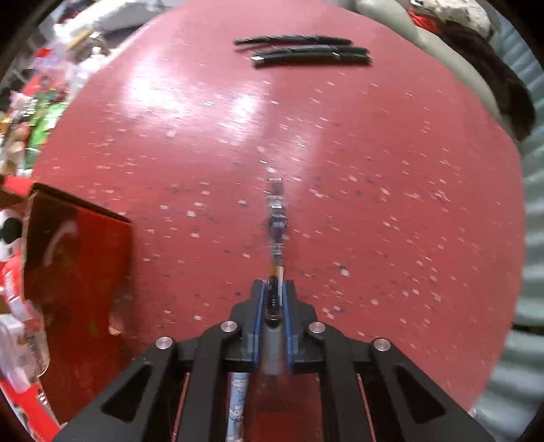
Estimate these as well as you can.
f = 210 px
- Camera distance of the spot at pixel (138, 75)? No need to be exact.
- 16cm.
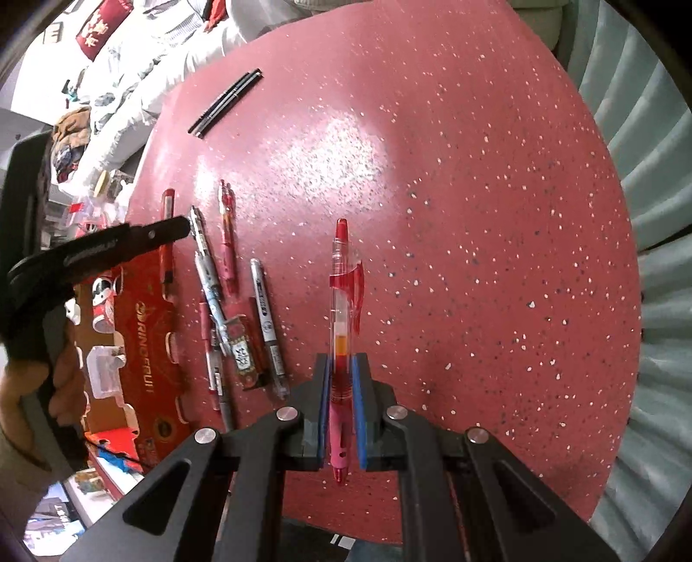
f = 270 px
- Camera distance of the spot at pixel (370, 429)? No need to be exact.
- 7cm.
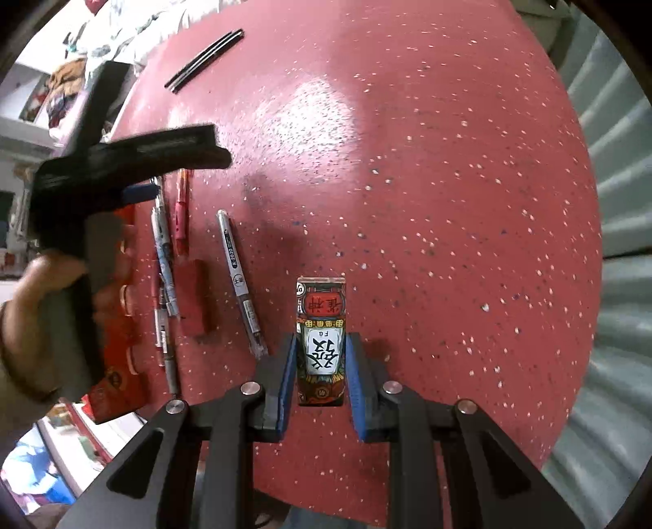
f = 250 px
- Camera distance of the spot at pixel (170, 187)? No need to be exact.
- 22cm.
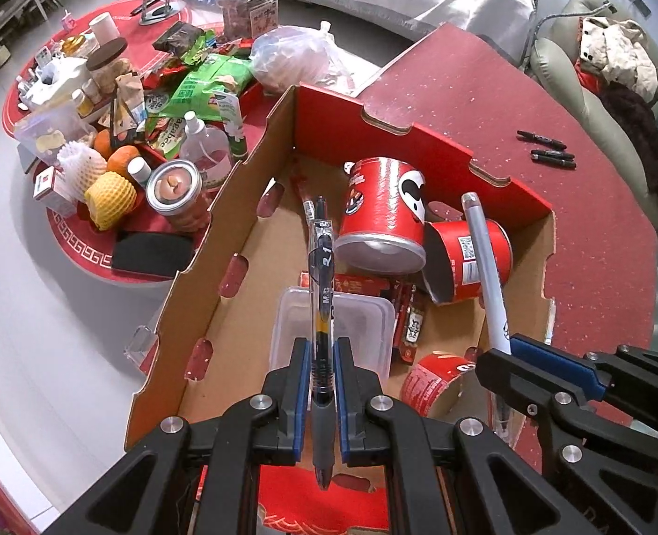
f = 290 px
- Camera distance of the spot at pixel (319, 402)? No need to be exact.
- 10cm.
